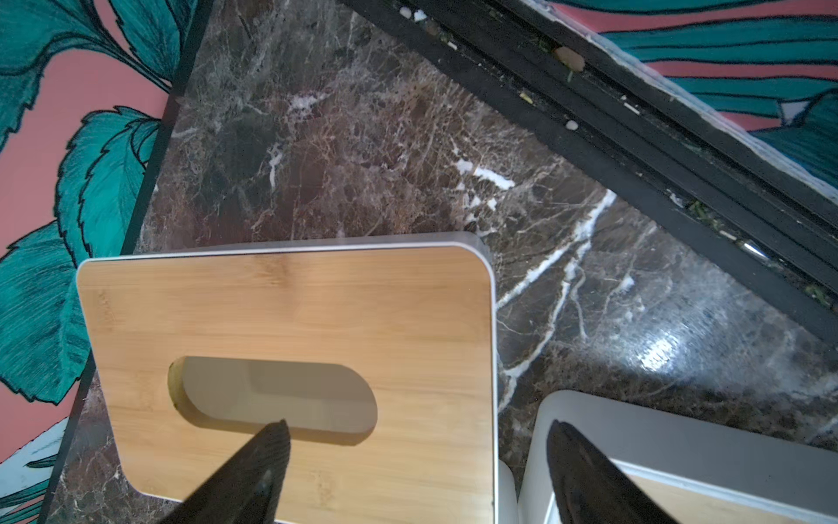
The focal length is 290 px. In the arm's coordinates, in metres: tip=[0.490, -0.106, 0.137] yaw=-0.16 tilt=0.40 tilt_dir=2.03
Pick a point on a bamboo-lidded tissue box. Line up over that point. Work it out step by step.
Bamboo-lidded tissue box: at (338, 337)
Where the gripper would land: (431, 395)
Gap right in the image ≈ -0.040 m
Gap up in the image ≈ 0.019 m
Image right, in the arm's axes = (cos(yaw), sin(yaw)) = (cos(-0.16), sin(-0.16)) = (0.987, -0.159)
Image up, in the arm's axes = (-sin(yaw), cos(yaw)) = (0.159, 0.987)
Move = gap right × image right + gap up × image up = -0.040 × (0.987, -0.159) + 0.019 × (0.159, 0.987) = (-0.036, 0.025) m
New position = tip + move = (0.490, -0.106) + (-0.036, 0.025) = (0.454, -0.081) m
Distance to move = √((-0.036)² + 0.025²) = 0.044 m
Lined up already (within 0.02 m)? 0.044 ≥ 0.02, so no
